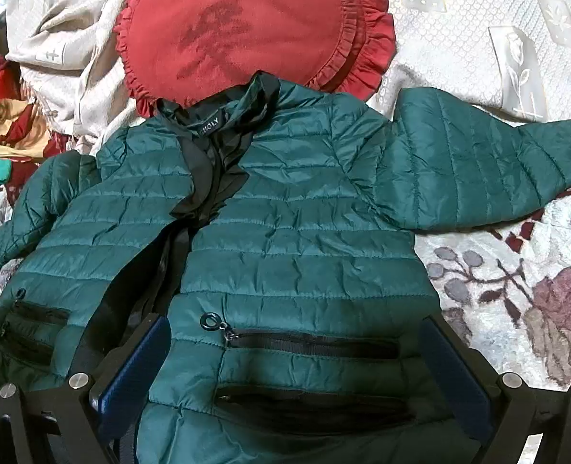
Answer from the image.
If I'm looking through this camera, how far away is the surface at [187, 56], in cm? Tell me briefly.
I'd estimate 35.2 cm.
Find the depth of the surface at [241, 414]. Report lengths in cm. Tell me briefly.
I'd say 14.6 cm.
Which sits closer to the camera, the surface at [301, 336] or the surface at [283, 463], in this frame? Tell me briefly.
the surface at [283, 463]
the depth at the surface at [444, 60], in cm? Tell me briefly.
About 33.9 cm.
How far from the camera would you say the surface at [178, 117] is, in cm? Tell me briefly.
Estimated at 40.1 cm.
